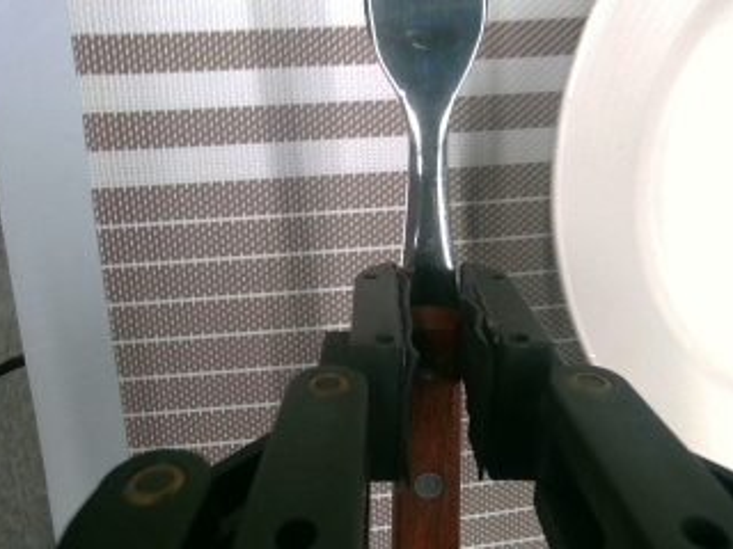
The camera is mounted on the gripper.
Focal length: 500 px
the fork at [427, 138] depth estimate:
3.7in
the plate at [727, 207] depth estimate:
6.7in
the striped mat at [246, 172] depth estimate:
6.4in
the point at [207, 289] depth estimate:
6.6in
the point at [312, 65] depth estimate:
6.2in
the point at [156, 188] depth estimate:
6.4in
